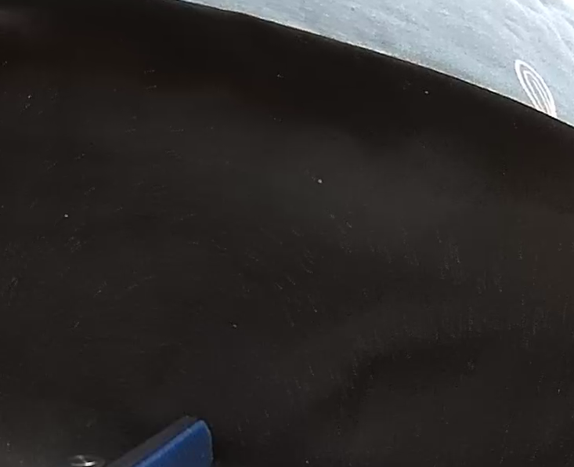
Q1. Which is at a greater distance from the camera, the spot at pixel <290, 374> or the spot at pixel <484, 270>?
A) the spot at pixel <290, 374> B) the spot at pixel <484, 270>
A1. B) the spot at pixel <484, 270>

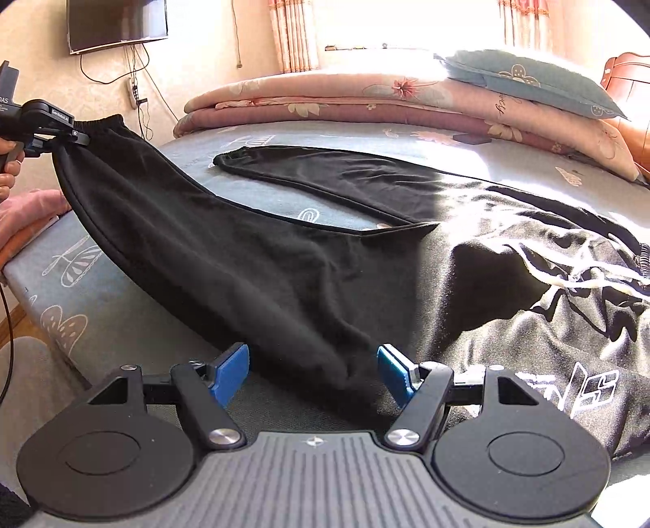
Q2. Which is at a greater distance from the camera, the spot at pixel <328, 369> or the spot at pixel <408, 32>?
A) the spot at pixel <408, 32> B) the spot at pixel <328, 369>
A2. A) the spot at pixel <408, 32>

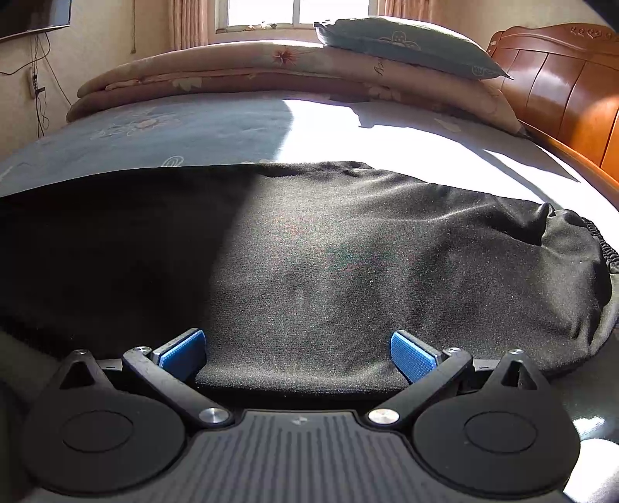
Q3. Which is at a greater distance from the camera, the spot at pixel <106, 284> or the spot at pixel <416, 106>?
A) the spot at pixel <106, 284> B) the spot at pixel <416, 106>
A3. B) the spot at pixel <416, 106>

